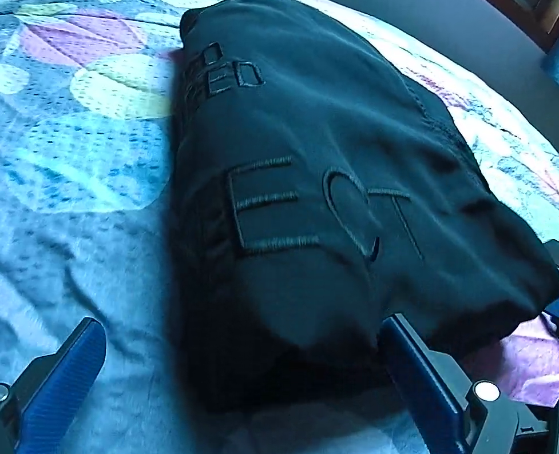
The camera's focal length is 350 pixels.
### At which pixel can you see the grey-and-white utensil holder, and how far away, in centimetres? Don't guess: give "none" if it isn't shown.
none

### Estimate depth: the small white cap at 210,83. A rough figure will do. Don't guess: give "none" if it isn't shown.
none

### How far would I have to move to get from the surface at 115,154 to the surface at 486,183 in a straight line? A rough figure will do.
approx 25 cm

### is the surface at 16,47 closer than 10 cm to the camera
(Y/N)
N

